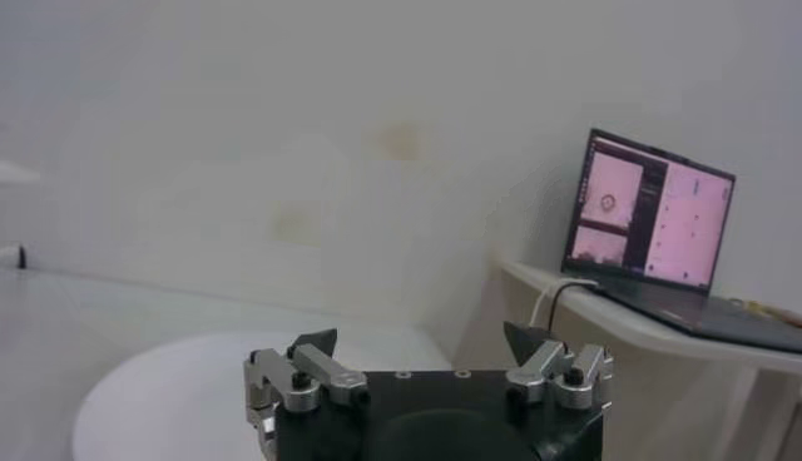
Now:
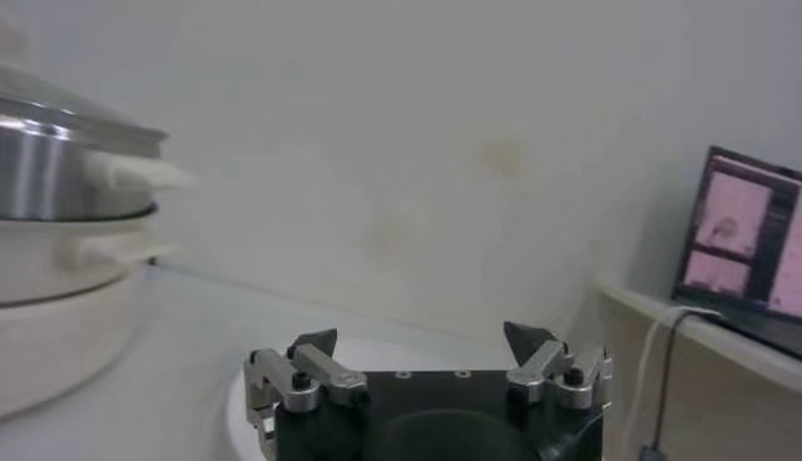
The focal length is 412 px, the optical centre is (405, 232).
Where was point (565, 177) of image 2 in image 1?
[463, 160]
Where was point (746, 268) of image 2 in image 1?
[624, 240]
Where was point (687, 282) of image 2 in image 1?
[574, 255]
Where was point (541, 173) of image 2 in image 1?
[440, 157]
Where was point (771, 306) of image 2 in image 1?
[646, 272]
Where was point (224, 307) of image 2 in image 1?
[105, 309]
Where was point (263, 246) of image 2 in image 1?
[152, 241]
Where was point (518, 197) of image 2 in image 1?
[418, 181]
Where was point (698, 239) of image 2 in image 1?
[583, 215]
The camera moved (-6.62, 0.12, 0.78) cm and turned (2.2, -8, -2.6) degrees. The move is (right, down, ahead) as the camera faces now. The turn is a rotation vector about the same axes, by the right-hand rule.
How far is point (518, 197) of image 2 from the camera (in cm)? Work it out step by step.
Same point in image 1: (418, 181)
Lens distortion: small
With the camera's turn undone = (418, 181) rotated by (-2.2, 8, 2.6) degrees = (478, 198)
Parallax in x = 478 − 518 = -40 px
Pixels from centre = 478 − 405 = 73 px
Depth = (focal length × move right − pixels from centre × move ahead) ÷ parallax = (412 × (-6.62) − 73 × 0.78) ÷ (-40) = (-2727.44 − 56.94) ÷ (-40) = -2784.38 ÷ (-40) = 69.6 cm
